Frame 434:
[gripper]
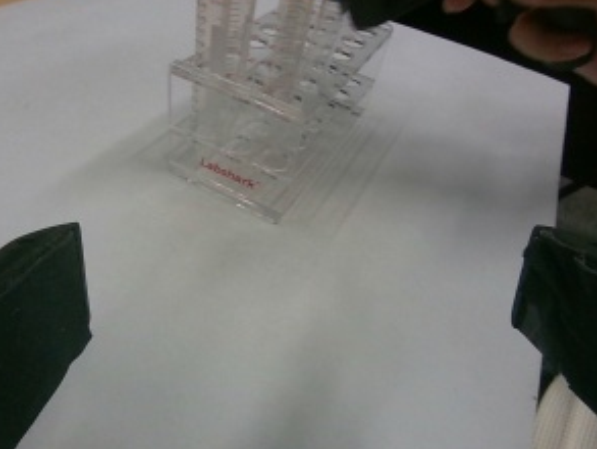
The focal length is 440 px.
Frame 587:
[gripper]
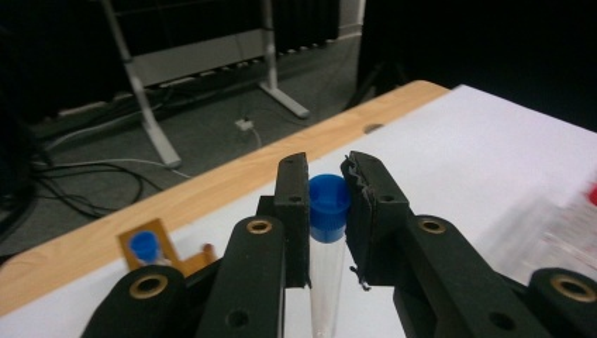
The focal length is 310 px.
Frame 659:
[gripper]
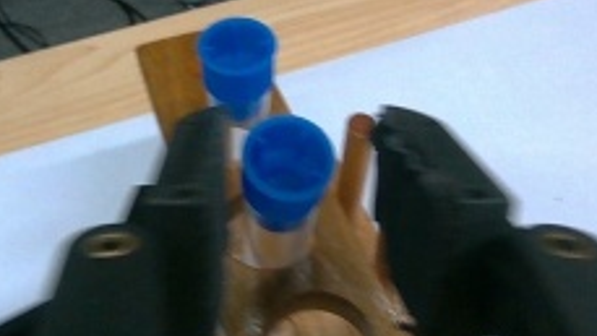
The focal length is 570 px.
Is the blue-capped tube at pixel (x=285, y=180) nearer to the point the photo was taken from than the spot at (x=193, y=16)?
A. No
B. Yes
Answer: B.
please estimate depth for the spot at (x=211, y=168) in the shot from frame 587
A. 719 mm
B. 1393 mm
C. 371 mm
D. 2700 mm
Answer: B.
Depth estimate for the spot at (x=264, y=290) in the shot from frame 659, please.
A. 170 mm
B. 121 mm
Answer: B.
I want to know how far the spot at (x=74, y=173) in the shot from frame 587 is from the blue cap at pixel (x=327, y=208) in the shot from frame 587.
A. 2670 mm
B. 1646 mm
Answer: B.
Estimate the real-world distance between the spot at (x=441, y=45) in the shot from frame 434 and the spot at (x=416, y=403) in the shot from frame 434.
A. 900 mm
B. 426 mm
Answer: B.
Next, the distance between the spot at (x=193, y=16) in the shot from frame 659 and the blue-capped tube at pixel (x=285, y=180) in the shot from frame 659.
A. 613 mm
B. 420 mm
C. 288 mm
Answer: C.
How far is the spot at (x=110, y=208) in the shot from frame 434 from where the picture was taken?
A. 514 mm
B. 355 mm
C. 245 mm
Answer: C.
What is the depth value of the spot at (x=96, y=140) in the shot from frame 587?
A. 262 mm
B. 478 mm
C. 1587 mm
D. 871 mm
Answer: C.
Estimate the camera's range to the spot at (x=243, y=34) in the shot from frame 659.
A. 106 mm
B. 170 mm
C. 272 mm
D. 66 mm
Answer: A.
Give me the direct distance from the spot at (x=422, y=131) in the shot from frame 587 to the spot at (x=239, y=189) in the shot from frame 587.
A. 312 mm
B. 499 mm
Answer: A.
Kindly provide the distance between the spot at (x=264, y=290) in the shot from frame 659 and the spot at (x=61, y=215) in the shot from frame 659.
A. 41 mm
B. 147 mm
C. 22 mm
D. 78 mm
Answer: B.
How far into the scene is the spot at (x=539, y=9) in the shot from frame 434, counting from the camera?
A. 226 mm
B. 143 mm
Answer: A.
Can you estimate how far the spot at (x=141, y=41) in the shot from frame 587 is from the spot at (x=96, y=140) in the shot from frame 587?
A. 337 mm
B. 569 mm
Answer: B.
